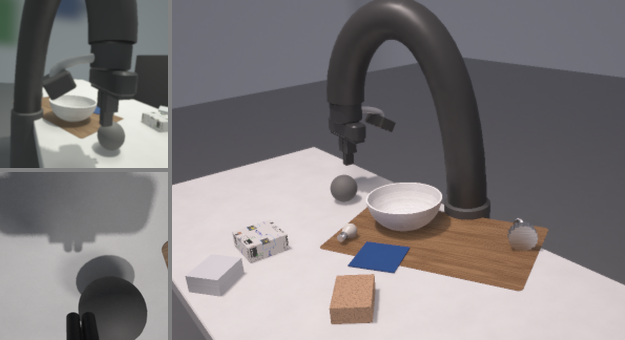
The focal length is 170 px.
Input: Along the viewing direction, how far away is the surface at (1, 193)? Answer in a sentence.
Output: The z-distance from the camera to the surface at (1, 193) is 11.6 centimeters.
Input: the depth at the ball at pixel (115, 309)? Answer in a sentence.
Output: The ball at pixel (115, 309) sits 12.0 centimeters from the camera.
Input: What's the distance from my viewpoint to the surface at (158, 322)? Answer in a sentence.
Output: The surface at (158, 322) appears at a camera distance of 20.8 centimeters.
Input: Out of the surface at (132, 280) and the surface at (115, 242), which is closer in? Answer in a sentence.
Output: Between the surface at (132, 280) and the surface at (115, 242), the one more in the foreground is the surface at (115, 242).
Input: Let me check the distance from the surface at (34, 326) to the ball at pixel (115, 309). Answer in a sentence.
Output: The distance of the surface at (34, 326) from the ball at pixel (115, 309) is about 11.9 centimeters.
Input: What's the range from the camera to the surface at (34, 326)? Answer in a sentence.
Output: The range from the camera to the surface at (34, 326) is 19.4 centimeters.
